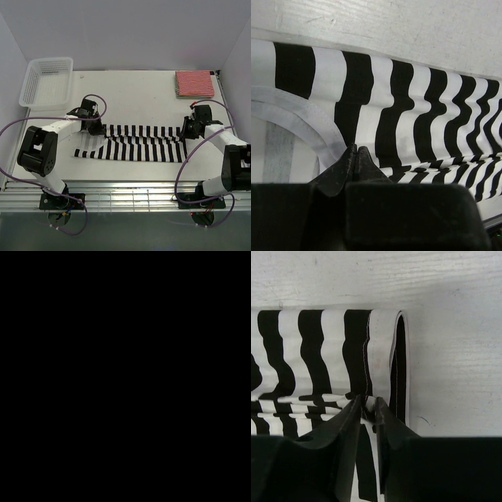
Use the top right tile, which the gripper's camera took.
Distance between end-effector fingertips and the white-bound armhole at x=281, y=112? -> 5.9 cm
